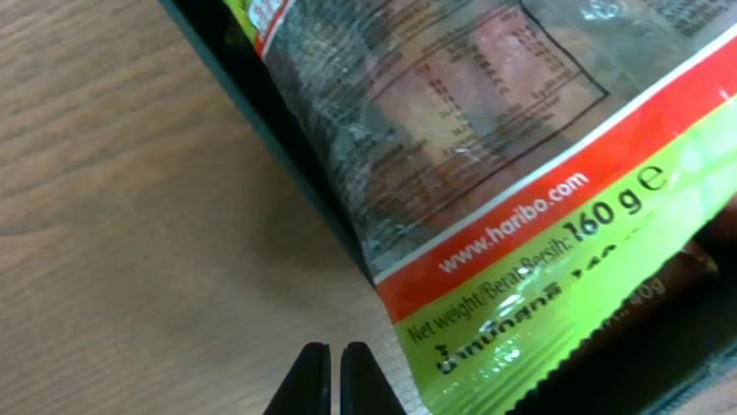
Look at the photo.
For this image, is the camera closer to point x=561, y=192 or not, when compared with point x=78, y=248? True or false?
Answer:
True
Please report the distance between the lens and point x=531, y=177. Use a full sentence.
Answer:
Point x=531, y=177 lies at roughly 94 mm from the camera.
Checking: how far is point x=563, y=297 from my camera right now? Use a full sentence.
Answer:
The camera's distance to point x=563, y=297 comes out to 93 mm.
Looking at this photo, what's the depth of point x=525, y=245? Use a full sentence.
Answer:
The depth of point x=525, y=245 is 93 mm.
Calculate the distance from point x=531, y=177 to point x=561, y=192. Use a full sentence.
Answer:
Measured point to point, point x=531, y=177 and point x=561, y=192 are 6 mm apart.
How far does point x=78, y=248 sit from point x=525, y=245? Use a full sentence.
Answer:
Taking depth into account, point x=525, y=245 and point x=78, y=248 are 177 mm apart.
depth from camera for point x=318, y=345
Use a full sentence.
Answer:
From the viewpoint of this photo, point x=318, y=345 is 91 mm away.
